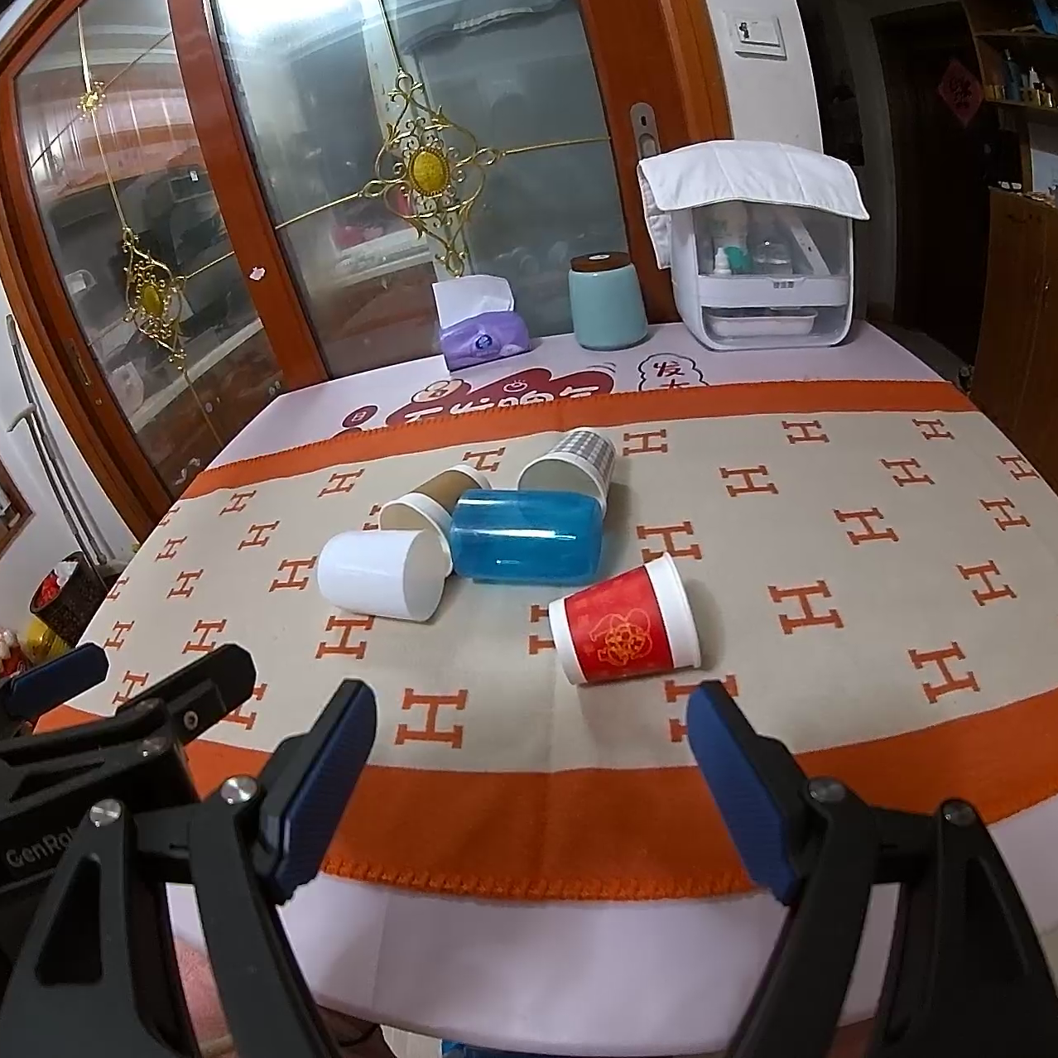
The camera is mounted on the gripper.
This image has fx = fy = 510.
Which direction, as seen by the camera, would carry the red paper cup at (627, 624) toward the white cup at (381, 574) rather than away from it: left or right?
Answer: Left.
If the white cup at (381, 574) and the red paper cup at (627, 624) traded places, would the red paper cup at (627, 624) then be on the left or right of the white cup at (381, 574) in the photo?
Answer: Left.
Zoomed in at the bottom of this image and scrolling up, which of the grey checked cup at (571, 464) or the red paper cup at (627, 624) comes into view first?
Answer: The red paper cup.
